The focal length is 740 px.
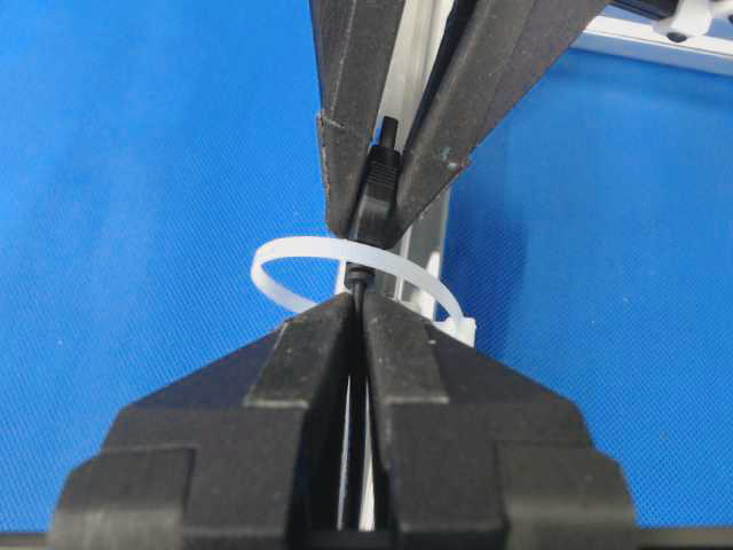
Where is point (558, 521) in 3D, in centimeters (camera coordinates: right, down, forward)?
(1.8, 2.2, 6.8)

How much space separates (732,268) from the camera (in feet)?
0.84

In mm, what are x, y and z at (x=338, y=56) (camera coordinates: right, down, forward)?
(-4, -39, 128)

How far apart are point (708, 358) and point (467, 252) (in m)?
0.09

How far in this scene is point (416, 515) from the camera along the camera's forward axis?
0.227 ft

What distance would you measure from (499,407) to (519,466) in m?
0.01

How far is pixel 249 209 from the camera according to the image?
250 mm

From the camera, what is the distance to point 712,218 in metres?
0.26

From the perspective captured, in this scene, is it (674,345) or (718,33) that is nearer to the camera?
(674,345)

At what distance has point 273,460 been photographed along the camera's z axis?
0.242 ft

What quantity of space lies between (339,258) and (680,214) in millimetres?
158

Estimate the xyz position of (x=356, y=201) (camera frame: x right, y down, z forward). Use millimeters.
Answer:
(-1, -18, 155)

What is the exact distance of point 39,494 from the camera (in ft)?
0.68

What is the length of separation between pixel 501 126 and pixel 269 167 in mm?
87

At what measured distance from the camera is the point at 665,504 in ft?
0.72

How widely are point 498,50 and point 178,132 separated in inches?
6.32

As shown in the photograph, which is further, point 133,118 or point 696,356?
point 133,118

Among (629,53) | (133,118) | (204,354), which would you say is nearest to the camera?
(204,354)

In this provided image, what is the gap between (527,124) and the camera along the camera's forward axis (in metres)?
0.28

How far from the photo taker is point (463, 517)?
0.07 m

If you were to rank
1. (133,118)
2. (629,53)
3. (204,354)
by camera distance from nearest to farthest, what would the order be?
1. (204,354)
2. (133,118)
3. (629,53)

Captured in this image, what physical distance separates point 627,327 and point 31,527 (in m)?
0.19

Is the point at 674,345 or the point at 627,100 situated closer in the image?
the point at 674,345
